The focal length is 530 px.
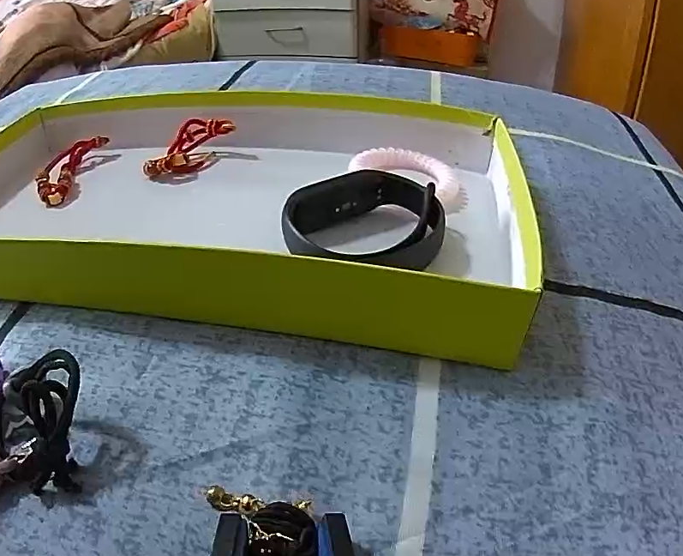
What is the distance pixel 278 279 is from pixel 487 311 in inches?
2.41

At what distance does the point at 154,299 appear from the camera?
0.168 metres

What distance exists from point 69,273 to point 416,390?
122 mm

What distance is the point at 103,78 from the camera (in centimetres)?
43.5

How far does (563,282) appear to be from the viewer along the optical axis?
0.201 meters

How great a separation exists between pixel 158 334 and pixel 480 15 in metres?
1.603

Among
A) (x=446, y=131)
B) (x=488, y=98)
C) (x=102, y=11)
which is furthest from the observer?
(x=102, y=11)

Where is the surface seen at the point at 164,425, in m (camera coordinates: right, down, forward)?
(-0.051, 0.041, 0.141)

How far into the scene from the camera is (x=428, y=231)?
0.645ft

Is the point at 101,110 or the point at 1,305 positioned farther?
the point at 101,110

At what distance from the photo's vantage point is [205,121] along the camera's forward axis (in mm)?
269

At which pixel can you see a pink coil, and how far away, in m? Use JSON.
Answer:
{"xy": [410, 163], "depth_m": 0.265}

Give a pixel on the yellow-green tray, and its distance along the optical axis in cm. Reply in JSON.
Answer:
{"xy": [196, 293], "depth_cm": 16.4}

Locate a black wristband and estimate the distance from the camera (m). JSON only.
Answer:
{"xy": [368, 218], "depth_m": 0.225}

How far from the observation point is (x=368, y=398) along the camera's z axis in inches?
5.99

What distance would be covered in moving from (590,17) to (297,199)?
1.371 metres

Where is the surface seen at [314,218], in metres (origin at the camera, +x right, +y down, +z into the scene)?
(-0.010, -0.024, 0.209)

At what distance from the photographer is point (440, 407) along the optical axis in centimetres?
15.1

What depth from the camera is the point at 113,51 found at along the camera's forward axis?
1013 millimetres

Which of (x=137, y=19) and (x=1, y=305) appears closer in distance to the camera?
(x=1, y=305)
